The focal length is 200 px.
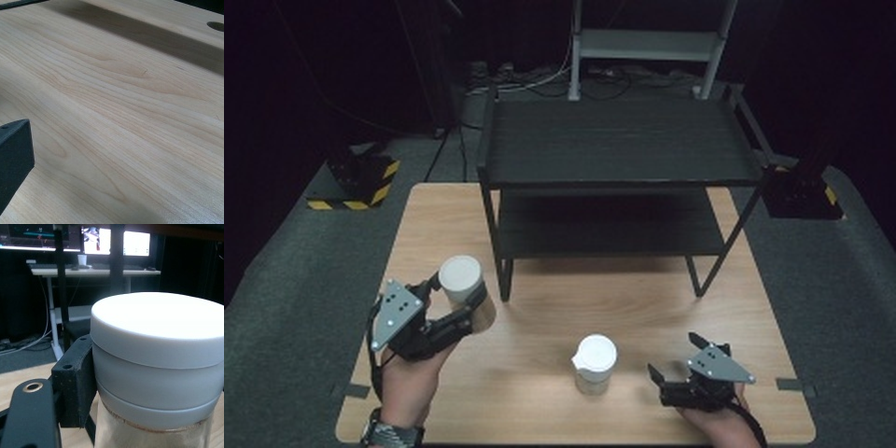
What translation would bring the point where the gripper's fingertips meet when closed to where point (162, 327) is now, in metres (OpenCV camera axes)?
(-0.009, -0.010, -0.053)

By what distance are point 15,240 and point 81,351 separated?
162.4cm

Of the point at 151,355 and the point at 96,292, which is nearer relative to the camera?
the point at 151,355

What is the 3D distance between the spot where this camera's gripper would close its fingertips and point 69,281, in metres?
1.714

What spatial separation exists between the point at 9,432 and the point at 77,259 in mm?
1787

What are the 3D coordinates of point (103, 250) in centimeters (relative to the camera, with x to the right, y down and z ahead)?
(-6.8, -69.9, 167.8)

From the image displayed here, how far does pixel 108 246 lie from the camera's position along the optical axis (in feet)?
5.503

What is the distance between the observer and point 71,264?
1651 millimetres

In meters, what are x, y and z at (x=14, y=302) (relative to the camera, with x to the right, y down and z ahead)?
(-0.794, -0.273, 1.777)

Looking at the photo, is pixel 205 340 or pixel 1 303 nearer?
pixel 205 340

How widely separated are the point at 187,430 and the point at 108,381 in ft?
0.107

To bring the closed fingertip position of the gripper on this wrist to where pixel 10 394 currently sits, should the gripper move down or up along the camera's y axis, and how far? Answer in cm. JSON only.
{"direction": "down", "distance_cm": 9.3}

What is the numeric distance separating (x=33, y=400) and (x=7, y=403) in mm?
336

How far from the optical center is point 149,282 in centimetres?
201.6

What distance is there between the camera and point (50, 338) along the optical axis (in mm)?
2009

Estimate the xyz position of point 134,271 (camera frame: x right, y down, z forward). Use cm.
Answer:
(16.0, -45.9, 144.8)

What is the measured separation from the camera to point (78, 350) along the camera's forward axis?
8.4 centimetres

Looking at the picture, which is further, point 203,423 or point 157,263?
point 157,263

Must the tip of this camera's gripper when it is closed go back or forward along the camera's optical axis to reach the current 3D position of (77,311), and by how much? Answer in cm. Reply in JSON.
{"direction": "forward", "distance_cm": 164.8}

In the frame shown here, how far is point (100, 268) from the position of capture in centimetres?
152.5

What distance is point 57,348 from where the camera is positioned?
170.3 centimetres

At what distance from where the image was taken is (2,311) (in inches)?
71.00

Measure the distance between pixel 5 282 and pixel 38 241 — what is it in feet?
1.466

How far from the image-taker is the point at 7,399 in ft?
1.190

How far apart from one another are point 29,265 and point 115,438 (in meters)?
1.537
